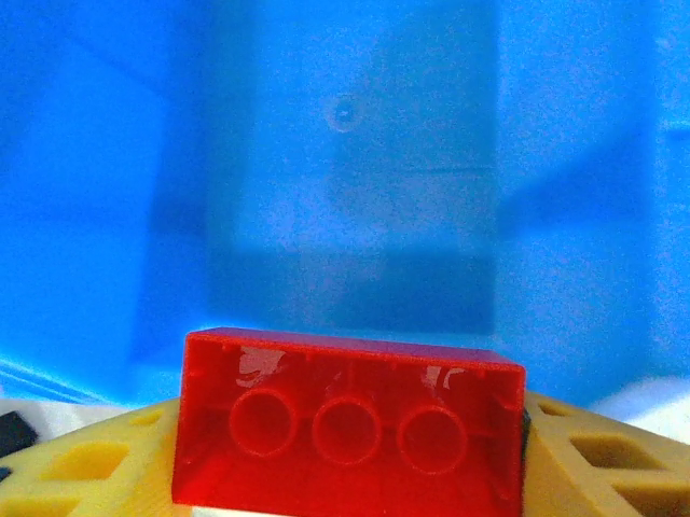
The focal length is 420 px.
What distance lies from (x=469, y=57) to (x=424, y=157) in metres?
0.04

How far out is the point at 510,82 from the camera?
0.17m

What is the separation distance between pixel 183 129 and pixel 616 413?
0.675 feet

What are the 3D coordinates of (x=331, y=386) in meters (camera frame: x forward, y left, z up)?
(0.078, 0.002, -0.023)

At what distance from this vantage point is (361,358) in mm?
77

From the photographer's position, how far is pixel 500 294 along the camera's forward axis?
0.17 m

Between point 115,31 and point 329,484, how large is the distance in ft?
0.49

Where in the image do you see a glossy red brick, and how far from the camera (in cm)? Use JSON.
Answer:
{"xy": [348, 425], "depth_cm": 7.7}

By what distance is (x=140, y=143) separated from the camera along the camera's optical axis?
0.15 meters

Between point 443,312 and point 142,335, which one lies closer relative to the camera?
point 142,335

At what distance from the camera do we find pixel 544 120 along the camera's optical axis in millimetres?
167

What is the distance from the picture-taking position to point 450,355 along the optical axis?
80 mm

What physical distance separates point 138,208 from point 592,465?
0.15 m

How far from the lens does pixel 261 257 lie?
188 millimetres

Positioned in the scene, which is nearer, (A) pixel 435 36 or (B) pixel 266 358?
(B) pixel 266 358

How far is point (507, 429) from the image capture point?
75 mm

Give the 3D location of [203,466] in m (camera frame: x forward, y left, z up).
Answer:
(0.078, 0.025, -0.038)

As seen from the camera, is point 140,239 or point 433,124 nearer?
point 140,239
